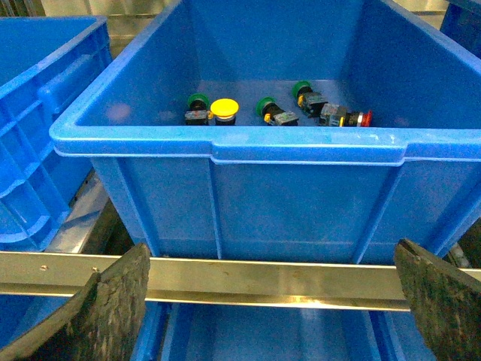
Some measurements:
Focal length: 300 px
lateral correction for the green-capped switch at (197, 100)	left
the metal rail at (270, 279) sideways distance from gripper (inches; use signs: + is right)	0.9
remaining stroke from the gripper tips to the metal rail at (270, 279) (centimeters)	12.6
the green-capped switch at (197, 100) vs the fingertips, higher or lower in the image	higher
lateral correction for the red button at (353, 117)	right
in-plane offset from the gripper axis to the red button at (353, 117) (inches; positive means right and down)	(6.5, 2.7)
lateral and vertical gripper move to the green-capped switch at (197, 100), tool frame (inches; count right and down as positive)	(-3.1, 2.4)
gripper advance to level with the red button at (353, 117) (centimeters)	36.5
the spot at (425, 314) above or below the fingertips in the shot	below
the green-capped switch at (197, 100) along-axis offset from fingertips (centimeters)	43.6
